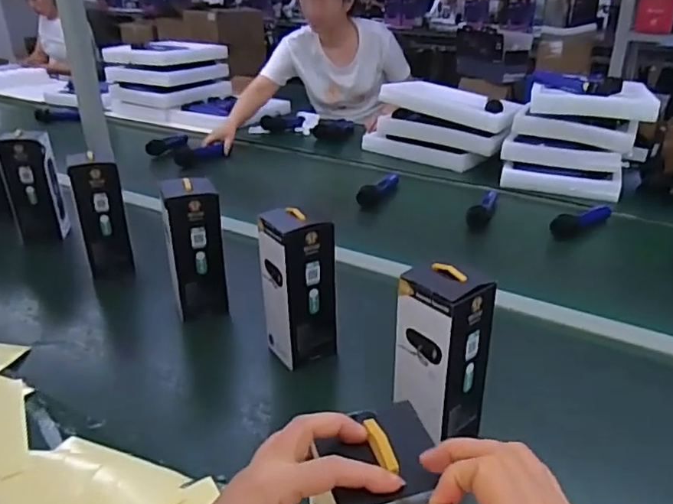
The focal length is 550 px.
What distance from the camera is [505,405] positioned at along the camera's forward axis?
2.979 feet

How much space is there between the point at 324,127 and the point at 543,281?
39.97 inches

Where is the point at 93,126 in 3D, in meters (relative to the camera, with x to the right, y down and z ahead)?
(-0.562, -0.292, 1.326)

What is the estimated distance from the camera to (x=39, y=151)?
3.663 ft

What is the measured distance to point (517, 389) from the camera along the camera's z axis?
89.8 cm

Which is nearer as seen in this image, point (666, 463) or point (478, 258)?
point (666, 463)

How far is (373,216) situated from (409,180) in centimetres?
19.5

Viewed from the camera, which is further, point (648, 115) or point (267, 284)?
point (648, 115)

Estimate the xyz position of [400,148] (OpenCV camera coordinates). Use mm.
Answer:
(205, -327, 1744)

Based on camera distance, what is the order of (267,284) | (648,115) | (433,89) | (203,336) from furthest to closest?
(433,89) > (648,115) > (203,336) > (267,284)

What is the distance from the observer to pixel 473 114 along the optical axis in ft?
4.999

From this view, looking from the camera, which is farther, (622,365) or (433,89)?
(433,89)

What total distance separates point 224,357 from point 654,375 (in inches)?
25.60

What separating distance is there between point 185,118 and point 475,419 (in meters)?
1.810

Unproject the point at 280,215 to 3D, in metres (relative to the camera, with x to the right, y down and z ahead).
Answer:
(-0.071, -0.047, 0.720)

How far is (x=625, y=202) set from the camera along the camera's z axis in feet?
4.557

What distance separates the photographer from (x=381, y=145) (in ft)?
5.793

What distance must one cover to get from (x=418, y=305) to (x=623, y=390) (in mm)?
462

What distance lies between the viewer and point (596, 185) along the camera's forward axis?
1.408 m

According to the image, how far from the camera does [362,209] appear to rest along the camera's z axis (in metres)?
1.329

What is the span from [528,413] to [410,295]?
462 mm

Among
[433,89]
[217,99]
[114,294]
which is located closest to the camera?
[114,294]

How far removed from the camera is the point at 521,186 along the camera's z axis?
4.740ft
